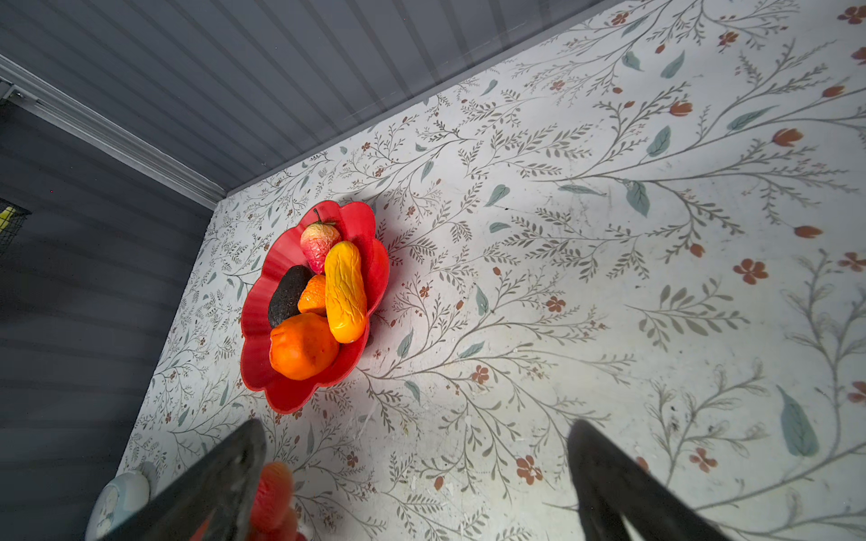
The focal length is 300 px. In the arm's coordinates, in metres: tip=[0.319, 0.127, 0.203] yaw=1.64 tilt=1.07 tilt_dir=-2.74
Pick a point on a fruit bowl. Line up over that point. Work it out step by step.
Fruit bowl: pixel (262, 374)
Spot straight below the gripper: (539, 441)
Gap right in the image ≈ -0.315 m
Gap up in the image ≈ 0.073 m
Image right, in the arm's axes = (cos(yaw), sin(yaw)) = (cos(1.64), sin(1.64)) = (-0.069, 0.998)
Image up, in the arm's axes = (-sin(yaw), cos(yaw)) = (-0.998, -0.069)
Move = gap right * image right + gap up * image up = -0.315 * (-0.069, 0.998) + 0.073 * (-0.998, -0.069) = (-0.051, -0.319) m
Target = tip + move = (0.319, 0.127) + (-0.051, -0.319) = (0.268, -0.192) m
Length of the move = sqrt((-0.051)^2 + (-0.319)^2) = 0.323 m
Lined up before the move (within 0.02 m)? 0.323 >= 0.02, so no
